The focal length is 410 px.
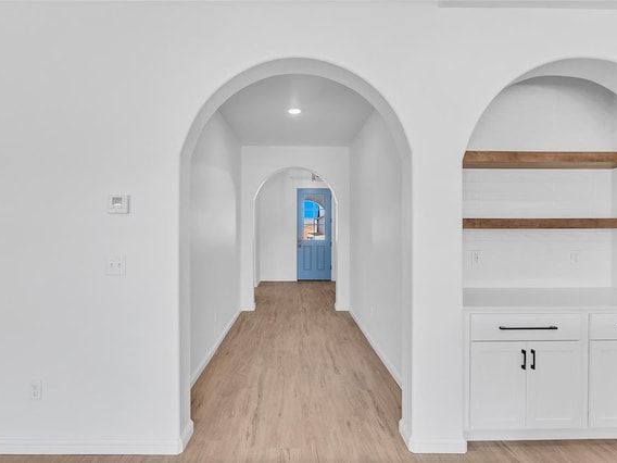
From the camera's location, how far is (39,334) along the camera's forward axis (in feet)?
7.94

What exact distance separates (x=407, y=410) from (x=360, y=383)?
3.50 feet

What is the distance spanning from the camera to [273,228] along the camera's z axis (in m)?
9.97

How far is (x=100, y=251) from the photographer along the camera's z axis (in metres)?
2.43

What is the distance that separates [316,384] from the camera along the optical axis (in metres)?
3.58

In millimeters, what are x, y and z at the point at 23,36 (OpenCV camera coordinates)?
(-1704, -1165, 2408)

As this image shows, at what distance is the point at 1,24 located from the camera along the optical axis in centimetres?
240

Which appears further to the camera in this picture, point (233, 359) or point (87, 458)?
point (233, 359)

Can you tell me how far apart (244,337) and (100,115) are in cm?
337

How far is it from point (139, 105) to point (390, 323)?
278 cm

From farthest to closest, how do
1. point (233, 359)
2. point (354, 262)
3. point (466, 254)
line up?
point (354, 262) → point (233, 359) → point (466, 254)

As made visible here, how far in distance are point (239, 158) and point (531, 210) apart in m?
4.38

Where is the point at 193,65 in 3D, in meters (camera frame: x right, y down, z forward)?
(-0.68, -0.99, 2.42)

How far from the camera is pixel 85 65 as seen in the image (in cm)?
241

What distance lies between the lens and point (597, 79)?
2.69 meters

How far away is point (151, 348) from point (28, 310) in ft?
2.54

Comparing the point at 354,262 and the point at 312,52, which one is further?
the point at 354,262

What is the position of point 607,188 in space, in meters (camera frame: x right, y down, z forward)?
(2.27, -0.32, 3.14)

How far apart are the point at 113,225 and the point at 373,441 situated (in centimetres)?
212

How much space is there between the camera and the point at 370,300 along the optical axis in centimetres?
484

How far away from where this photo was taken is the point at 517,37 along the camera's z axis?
2.47 m

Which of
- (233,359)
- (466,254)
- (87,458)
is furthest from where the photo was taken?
(233,359)
